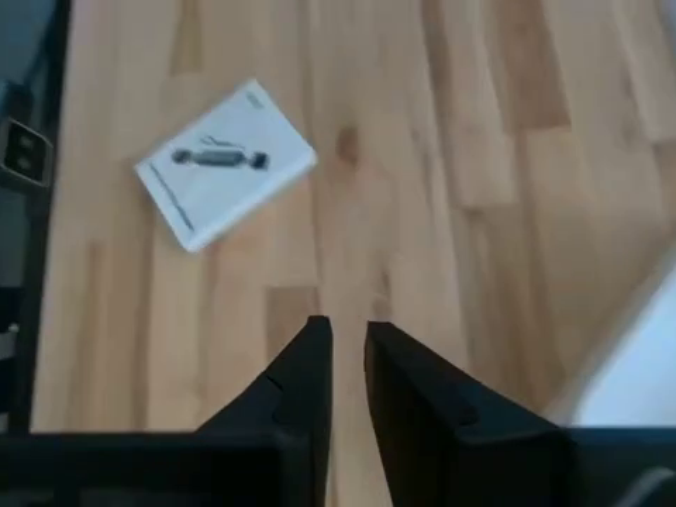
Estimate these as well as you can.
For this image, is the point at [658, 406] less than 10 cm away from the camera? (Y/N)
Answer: N
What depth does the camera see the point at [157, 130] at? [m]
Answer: approximately 0.367 m
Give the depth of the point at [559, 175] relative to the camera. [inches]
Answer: approximately 12.3 in
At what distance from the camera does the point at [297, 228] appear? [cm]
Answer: approximately 32.8 cm
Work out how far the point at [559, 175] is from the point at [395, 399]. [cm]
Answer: approximately 28.0 cm
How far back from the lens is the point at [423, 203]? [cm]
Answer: approximately 32.0 cm
